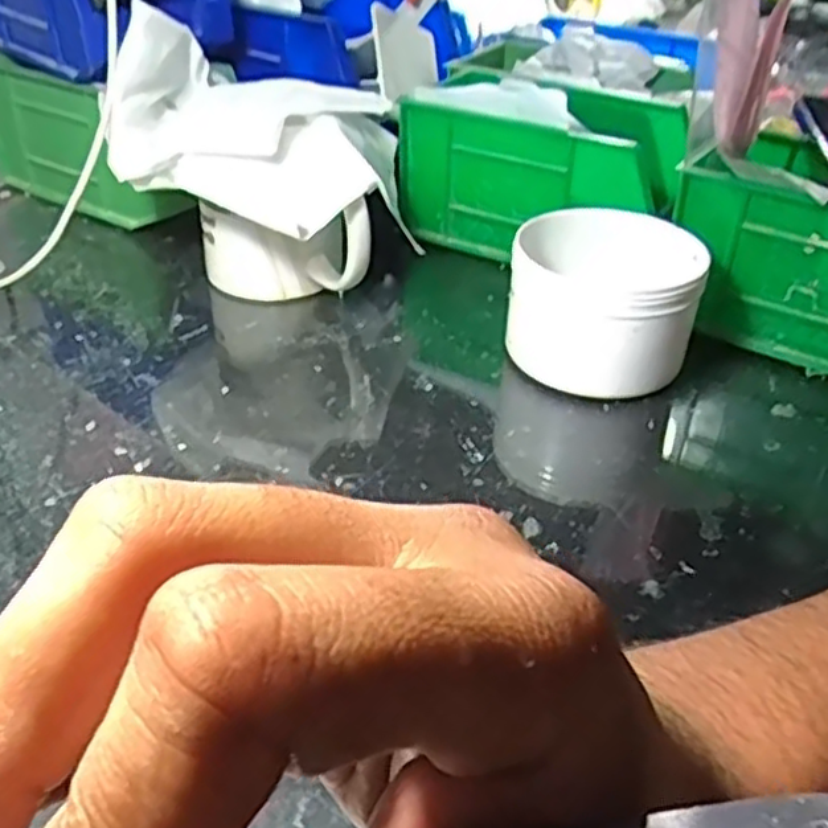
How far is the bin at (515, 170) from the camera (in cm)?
55.0
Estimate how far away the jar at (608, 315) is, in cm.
43.4
